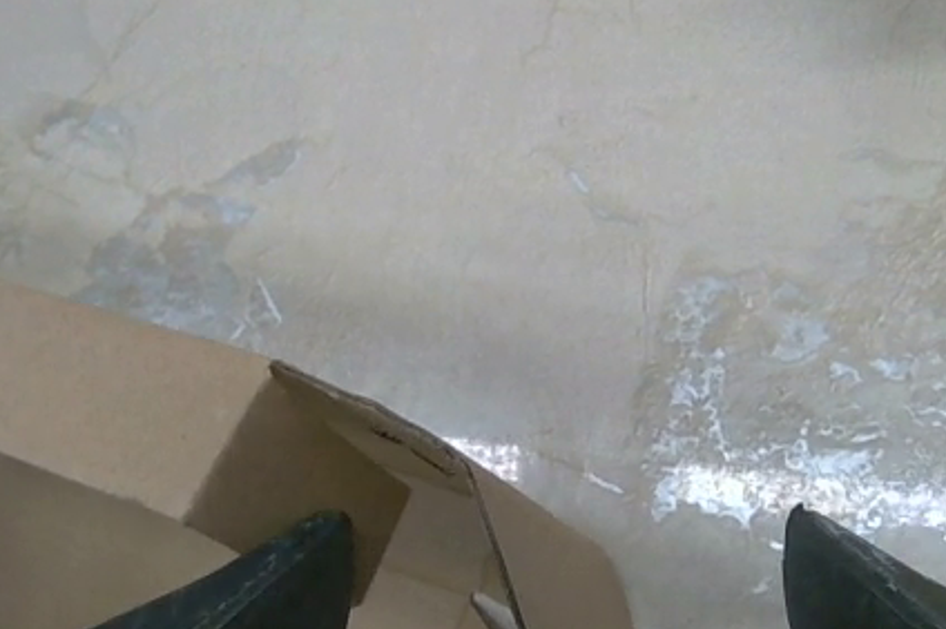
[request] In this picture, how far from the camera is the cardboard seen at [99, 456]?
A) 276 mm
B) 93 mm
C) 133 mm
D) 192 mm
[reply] C)
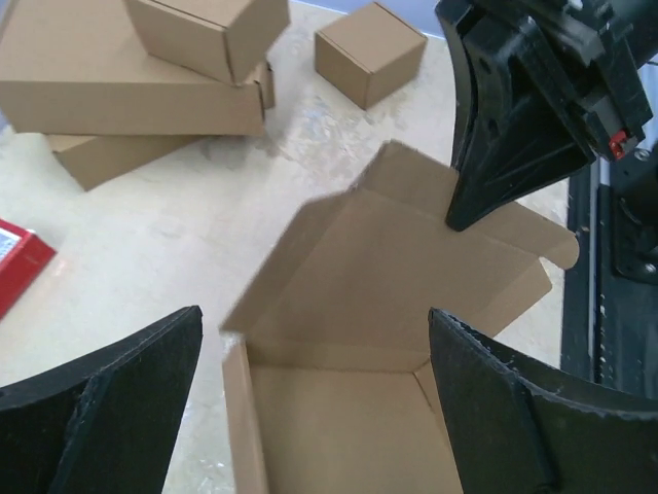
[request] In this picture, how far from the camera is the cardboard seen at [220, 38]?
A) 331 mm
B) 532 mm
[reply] A)
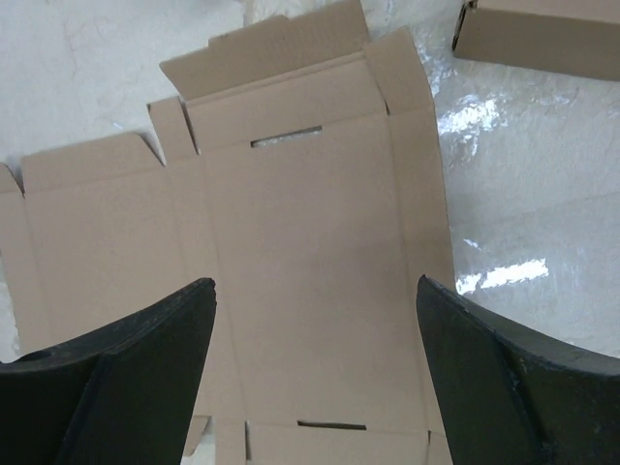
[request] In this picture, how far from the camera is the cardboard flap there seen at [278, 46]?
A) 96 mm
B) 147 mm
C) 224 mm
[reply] C)
